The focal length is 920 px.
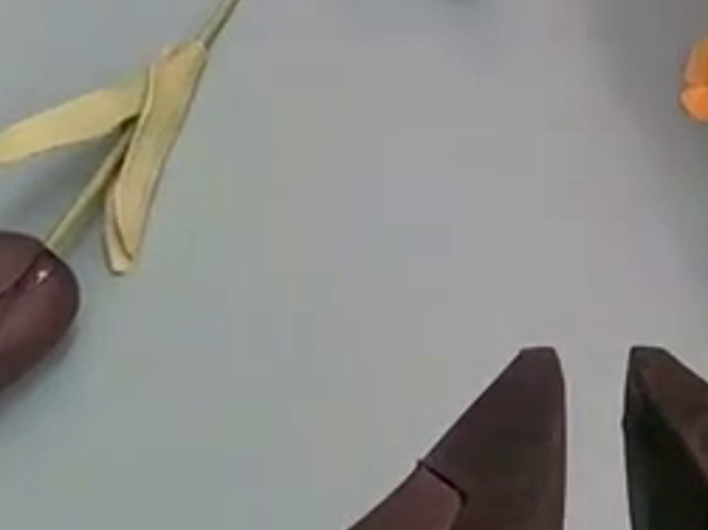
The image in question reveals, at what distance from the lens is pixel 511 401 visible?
0.09 m

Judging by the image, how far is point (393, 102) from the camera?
32.3 centimetres

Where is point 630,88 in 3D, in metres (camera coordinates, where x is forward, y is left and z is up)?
(0.315, -0.099, 0.063)

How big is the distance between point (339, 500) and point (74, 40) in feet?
0.70

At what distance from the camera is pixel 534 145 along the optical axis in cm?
30.4

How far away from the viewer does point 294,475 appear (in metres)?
0.24

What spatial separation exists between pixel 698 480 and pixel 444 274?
0.20m

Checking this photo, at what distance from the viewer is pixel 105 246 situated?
0.962 ft

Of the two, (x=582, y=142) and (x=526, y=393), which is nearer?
(x=526, y=393)

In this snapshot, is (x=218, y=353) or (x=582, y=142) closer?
(x=218, y=353)

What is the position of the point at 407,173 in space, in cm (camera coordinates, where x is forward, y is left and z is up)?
(30.1, -1.9, 3.0)

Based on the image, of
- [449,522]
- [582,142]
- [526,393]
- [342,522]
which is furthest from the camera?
[582,142]

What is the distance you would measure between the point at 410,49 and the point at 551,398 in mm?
267

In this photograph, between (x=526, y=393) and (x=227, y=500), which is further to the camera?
(x=227, y=500)

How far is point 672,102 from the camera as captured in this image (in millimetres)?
309

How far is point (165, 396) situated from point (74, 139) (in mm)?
90

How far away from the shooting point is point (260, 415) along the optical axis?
25.3 centimetres

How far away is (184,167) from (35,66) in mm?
80

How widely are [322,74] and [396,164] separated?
0.05 metres

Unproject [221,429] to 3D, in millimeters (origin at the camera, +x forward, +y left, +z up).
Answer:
(252, 34, -43)

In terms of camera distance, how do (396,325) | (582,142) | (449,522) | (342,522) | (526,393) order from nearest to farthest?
(449,522) < (526,393) < (342,522) < (396,325) < (582,142)

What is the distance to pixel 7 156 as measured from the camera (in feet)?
0.92

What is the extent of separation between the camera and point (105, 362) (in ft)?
0.88
